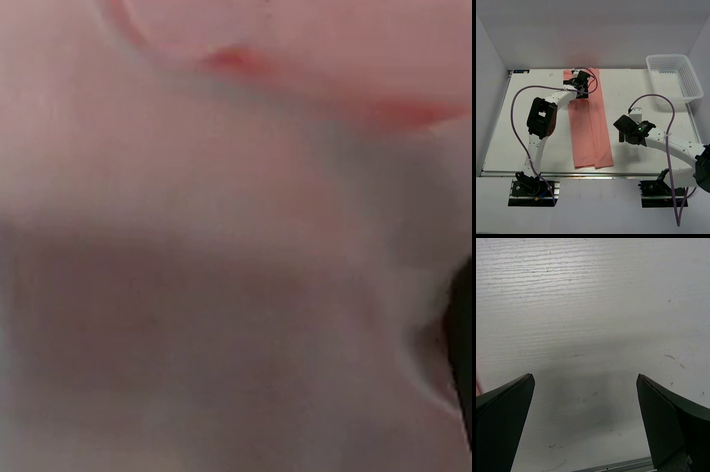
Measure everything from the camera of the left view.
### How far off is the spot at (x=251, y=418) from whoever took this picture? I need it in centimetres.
About 17.8 centimetres.

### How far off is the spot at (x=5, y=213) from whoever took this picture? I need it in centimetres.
About 17.5 centimetres.

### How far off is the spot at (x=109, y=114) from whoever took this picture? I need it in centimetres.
About 16.9 centimetres.

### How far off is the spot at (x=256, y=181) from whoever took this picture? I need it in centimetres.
About 16.8 centimetres.

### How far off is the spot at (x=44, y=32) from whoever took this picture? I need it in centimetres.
About 16.9 centimetres.

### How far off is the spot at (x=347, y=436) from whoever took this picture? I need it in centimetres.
About 17.6 centimetres.

